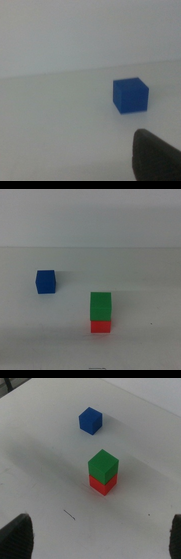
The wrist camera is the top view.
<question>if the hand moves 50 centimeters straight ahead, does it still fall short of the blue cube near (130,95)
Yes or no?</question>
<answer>no</answer>
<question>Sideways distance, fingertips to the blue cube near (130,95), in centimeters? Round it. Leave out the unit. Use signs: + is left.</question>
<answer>-13</answer>
